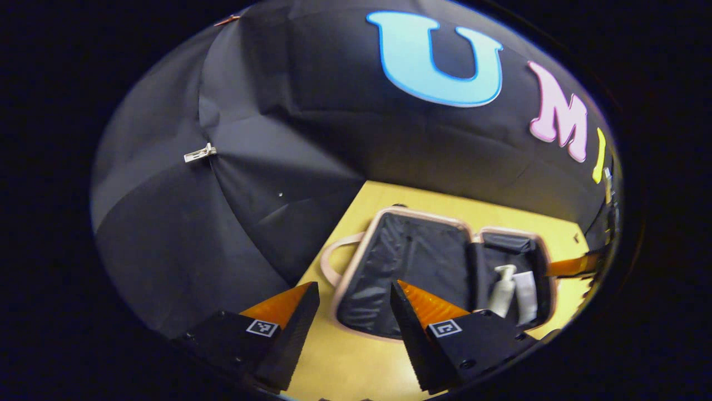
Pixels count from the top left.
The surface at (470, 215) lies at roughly 46.4 cm from the camera.
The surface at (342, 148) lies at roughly 48.7 cm from the camera.
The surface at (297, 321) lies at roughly 7.7 cm from the camera.
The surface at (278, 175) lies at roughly 50.3 cm from the camera.
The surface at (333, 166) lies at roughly 54.0 cm from the camera.
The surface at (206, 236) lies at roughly 36.5 cm from the camera.
